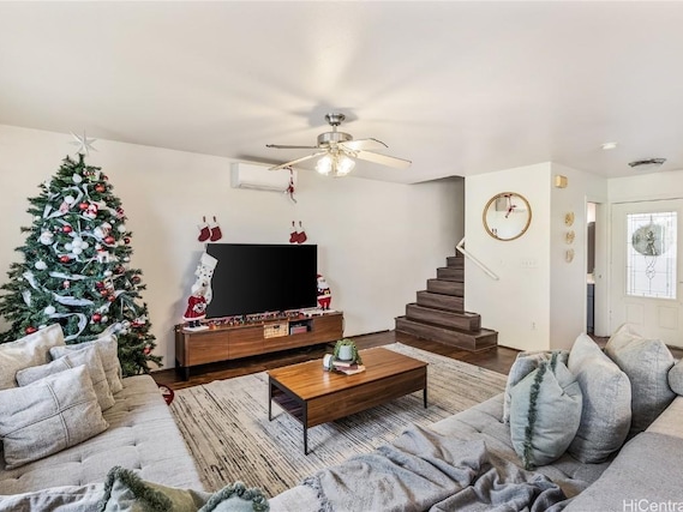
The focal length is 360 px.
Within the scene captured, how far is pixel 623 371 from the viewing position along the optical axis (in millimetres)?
1646

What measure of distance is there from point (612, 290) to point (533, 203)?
2254 millimetres

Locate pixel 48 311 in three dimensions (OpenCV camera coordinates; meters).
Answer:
(-2.06, 0.39, 2.49)

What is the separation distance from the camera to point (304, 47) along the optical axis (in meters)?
1.87

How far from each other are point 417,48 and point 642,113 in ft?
6.95

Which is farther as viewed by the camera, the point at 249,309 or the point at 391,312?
the point at 391,312

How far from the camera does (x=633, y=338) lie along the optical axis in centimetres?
176

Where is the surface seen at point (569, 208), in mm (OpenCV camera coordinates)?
(2960, -622, 4674)

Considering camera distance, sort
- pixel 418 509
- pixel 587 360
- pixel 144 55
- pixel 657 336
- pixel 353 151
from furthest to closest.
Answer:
pixel 657 336 → pixel 353 151 → pixel 144 55 → pixel 587 360 → pixel 418 509

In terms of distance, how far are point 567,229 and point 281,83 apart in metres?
4.14

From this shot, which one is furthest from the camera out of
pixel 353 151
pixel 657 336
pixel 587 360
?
pixel 657 336

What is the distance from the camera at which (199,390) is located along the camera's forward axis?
329cm

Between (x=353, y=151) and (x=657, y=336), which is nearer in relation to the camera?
(x=353, y=151)

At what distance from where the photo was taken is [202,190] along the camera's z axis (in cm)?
406

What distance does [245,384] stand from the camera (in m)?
3.43

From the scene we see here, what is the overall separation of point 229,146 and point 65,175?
1.52 m

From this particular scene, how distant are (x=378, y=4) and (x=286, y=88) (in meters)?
0.96

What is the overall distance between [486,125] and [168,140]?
3.00 metres

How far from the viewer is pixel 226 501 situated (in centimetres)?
74

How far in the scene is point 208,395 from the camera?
3.19 m

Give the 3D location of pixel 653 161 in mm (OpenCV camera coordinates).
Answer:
(3622, -1100, 4191)

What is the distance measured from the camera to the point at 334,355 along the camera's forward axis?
2.76m

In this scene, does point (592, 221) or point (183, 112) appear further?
point (592, 221)
